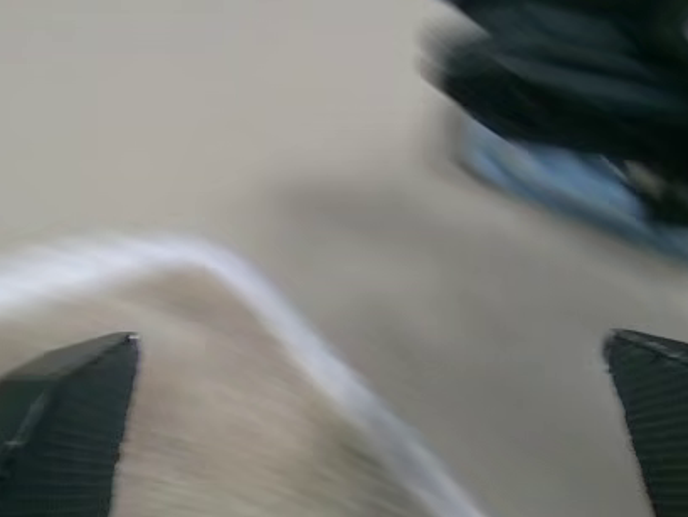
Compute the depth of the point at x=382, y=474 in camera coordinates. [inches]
The camera is 7.1 in from the point at x=382, y=474.
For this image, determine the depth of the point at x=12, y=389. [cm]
The depth is 7.3 cm.
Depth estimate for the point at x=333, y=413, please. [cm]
The point at x=333, y=413 sits about 19.2 cm away.
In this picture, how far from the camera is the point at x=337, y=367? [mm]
Looks like 208 mm.
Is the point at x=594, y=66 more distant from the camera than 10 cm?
Yep.
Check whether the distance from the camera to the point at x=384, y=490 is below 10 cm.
Nope.
